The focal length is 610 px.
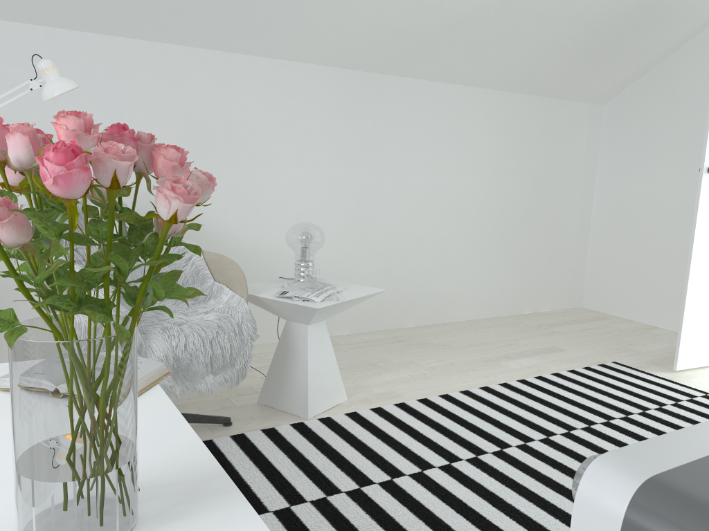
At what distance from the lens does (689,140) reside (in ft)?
13.9

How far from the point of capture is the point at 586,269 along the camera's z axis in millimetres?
5018

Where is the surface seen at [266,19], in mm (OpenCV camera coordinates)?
(-443, -1235, 3080)

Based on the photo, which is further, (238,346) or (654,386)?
(654,386)

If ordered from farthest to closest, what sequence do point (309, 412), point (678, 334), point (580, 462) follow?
point (678, 334)
point (309, 412)
point (580, 462)

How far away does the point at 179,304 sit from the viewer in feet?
7.93

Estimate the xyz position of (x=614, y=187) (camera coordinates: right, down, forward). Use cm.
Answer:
(202, -60, 476)

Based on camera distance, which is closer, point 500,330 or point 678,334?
point 678,334

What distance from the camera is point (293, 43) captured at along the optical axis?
3297mm

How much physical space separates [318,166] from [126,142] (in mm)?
2794

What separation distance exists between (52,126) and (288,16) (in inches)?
49.5

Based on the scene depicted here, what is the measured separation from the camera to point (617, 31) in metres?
3.90

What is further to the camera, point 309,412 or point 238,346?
point 309,412

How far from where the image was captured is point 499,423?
2.62 m

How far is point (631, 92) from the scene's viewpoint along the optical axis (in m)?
4.61

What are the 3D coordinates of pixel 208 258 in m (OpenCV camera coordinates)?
(-0.60, -0.03, 2.53)

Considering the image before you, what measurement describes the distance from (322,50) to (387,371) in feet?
5.89

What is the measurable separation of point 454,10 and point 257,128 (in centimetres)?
126

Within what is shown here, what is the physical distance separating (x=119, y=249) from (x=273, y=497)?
1.38m

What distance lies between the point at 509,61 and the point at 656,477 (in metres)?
3.87

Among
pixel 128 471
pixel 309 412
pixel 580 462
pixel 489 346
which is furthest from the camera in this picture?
pixel 489 346

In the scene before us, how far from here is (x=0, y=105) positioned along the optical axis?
80.7 inches

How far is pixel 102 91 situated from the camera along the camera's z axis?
9.71 feet
